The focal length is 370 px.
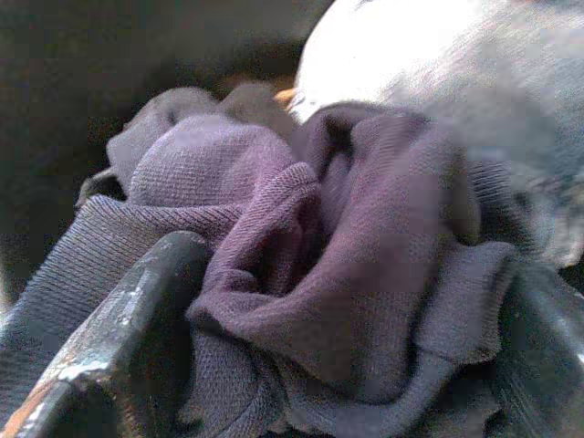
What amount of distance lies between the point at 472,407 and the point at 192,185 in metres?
0.084

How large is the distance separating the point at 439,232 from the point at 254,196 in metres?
0.042

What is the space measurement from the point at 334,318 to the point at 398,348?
0.014 m

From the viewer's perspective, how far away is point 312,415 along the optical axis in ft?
0.245

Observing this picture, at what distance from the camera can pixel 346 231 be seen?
0.070 meters

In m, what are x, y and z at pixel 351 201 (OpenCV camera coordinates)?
(0.011, -0.003, 0.075)

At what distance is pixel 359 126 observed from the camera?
0.092 m

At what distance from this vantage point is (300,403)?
7.9 cm

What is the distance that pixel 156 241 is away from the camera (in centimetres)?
10.1

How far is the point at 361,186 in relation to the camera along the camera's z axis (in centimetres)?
7.5

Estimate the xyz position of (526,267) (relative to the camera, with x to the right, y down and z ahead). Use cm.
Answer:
(4.6, 1.0, 7.4)

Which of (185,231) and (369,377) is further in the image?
(185,231)

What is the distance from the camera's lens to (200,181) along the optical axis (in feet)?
0.337

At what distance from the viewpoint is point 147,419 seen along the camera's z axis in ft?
0.216

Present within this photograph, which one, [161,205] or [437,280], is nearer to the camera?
[437,280]

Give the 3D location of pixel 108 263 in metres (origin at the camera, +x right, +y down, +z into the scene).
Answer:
(-0.051, 0.012, 0.101)

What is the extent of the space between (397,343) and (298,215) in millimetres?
33

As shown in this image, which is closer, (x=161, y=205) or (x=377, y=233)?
(x=377, y=233)

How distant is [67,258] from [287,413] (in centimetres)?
6.8

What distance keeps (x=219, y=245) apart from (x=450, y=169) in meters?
0.055

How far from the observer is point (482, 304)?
0.237 ft
